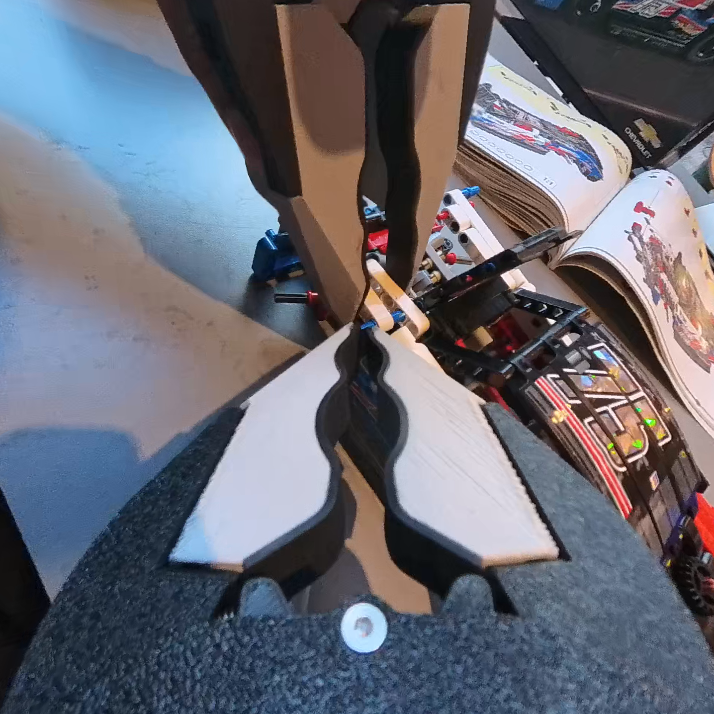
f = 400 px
What's the range from the camera to point column 649, row 218?
A: 0.526 m
B: 0.322 m
B

Let me know the depth of point column 32, row 604.
A: 0.192 m
B: 0.304 m
C: 0.759 m
D: 0.480 m
A

Can you estimate how far point column 668, row 562 is from point column 649, row 218?
A: 0.093 m
B: 0.134 m
C: 0.195 m
D: 0.283 m
D

distance from camera to point column 668, row 562?
A: 0.078 m
B: 0.148 m
B

